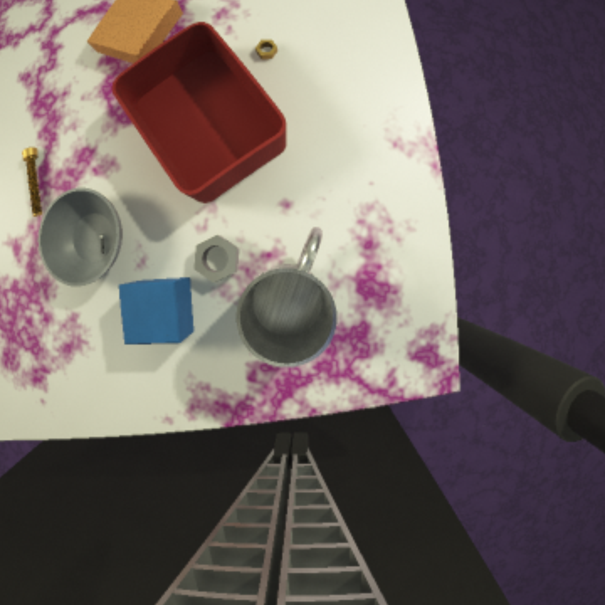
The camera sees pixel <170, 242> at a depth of 14.6in.
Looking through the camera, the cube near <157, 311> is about 12.7in away.
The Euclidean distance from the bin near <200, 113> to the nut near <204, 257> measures 5.8in.
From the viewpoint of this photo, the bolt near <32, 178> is 13.5in away.
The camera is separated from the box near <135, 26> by 12.2in.
